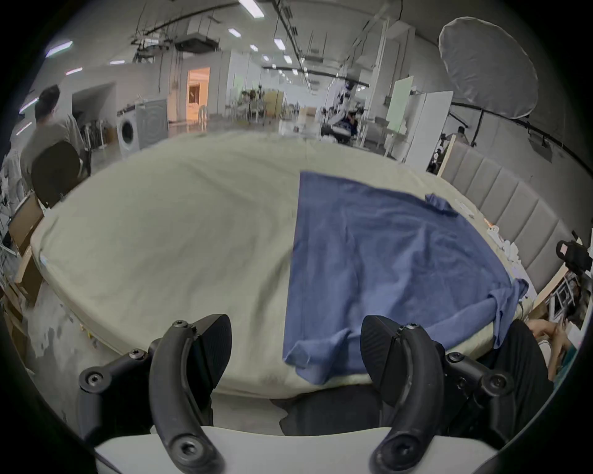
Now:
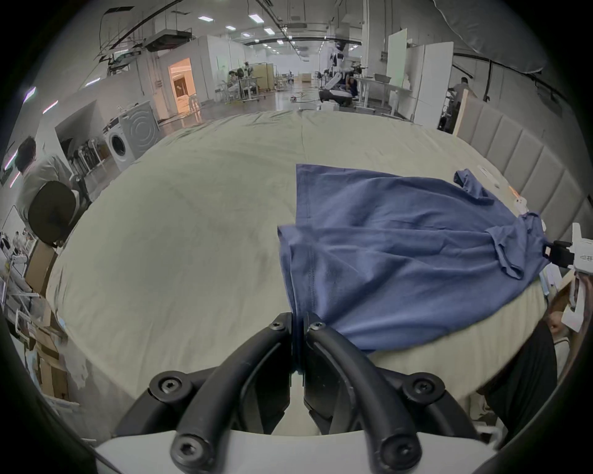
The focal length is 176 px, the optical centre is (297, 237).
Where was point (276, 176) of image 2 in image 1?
[284, 178]
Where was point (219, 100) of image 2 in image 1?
[227, 116]
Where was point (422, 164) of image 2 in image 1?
[403, 190]
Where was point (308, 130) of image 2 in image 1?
[311, 153]
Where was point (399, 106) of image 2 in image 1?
[393, 149]
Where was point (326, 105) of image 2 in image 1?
[326, 139]
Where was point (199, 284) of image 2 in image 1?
[213, 235]
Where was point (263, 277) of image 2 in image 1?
[272, 236]
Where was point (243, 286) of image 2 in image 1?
[254, 240]
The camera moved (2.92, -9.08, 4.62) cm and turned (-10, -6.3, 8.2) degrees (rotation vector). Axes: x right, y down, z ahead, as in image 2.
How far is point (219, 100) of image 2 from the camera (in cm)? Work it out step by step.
In image 1: (227, 116)
Lens distortion: too large to triangulate
Depth by eye: about 454.2 cm
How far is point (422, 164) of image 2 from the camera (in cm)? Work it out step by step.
In image 1: (403, 190)
Lens distortion: too large to triangulate
Depth by eye: about 40.2 cm
